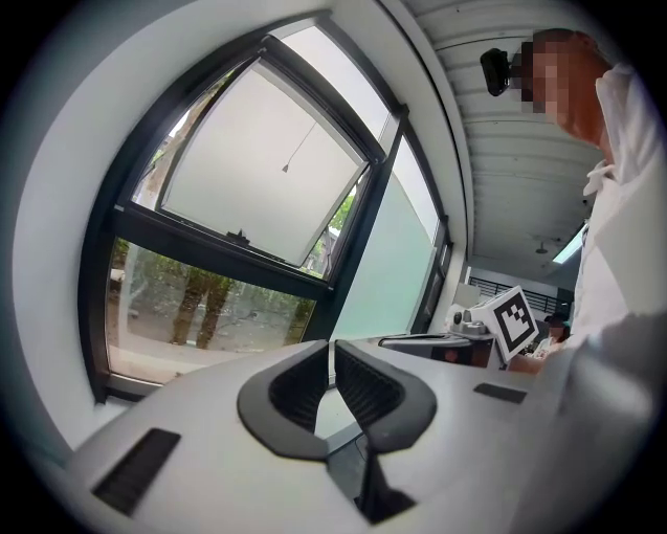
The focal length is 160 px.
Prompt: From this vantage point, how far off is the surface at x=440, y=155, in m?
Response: The surface at x=440, y=155 sits about 1.219 m away.

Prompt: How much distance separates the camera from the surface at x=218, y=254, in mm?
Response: It's about 417 mm away.

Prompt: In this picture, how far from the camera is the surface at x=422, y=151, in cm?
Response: Estimated at 127.3 cm.

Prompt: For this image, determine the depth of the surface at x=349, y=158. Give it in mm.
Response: Depth: 823 mm.

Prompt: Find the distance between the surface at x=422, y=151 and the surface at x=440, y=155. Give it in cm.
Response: Just about 18.7 cm.

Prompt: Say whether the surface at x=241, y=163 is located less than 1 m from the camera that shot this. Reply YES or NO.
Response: YES.

